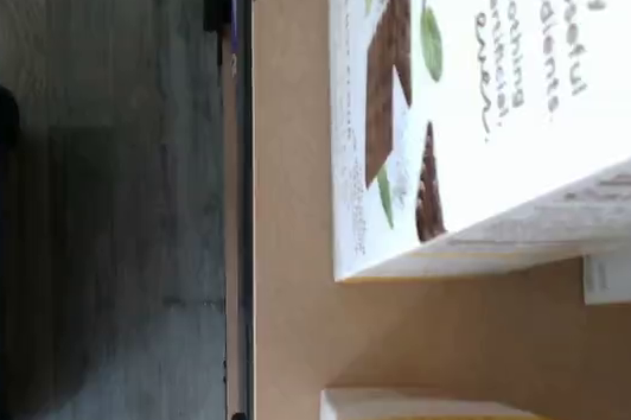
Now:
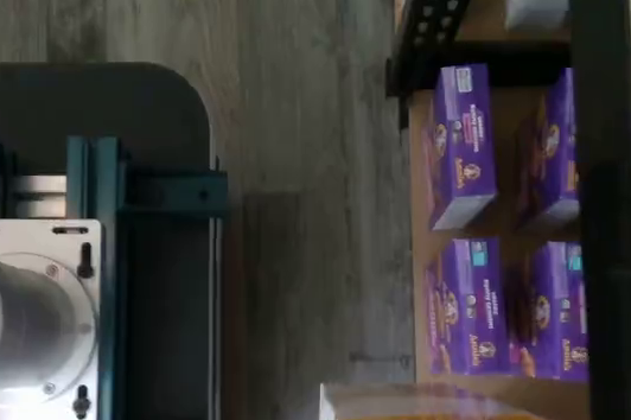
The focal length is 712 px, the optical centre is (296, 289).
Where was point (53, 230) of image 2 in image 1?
out of view
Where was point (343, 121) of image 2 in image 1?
[159, 54]
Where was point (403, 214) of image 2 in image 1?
[221, 154]
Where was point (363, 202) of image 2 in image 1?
[179, 141]
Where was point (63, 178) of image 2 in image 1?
out of view
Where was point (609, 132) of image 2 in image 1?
[244, 14]
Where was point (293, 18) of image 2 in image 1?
out of view
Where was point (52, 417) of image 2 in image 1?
out of view
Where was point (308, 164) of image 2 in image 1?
[121, 98]
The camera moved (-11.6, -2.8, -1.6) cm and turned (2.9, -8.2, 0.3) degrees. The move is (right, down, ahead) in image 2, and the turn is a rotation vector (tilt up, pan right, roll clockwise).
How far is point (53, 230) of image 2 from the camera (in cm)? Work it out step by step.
Same point in image 1: out of view, so can't triangulate
Depth ≈ 61.4 cm
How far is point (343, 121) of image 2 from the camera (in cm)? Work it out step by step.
Same point in image 1: (159, 54)
Lens distortion: small
Without the rotation = (159, 54) rotated by (-2.9, 8.2, -0.3) degrees = (263, 97)
Disparity in x = 263 - 343 = -80 px
Pixels from centre = 263 - 296 = -33 px
Depth = (focal length · move right - pixels from centre · move ahead) / disparity = (712 · (-11.6) - (-33) · (-1.6)) / (-80) = (-8259.2 - 52.8) / (-80) = -8312 / (-80) = 103.9 cm
